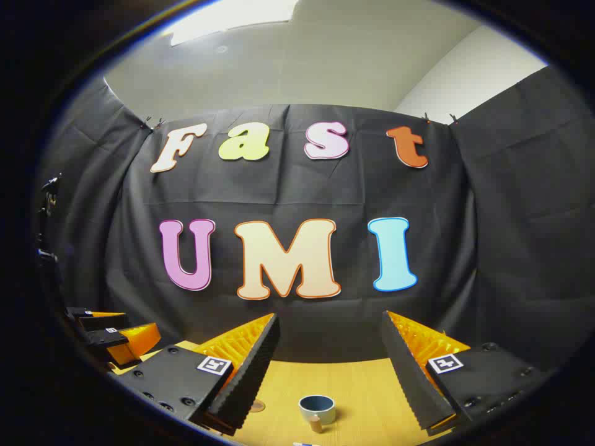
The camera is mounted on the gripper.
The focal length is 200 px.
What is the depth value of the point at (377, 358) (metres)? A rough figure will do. 0.53 metres
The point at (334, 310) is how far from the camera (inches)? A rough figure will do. 24 inches
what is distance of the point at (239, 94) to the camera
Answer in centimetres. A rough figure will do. 199 centimetres
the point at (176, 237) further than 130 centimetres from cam No
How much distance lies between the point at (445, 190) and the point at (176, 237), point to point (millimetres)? 1151 millimetres
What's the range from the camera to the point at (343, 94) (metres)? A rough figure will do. 2.10 metres
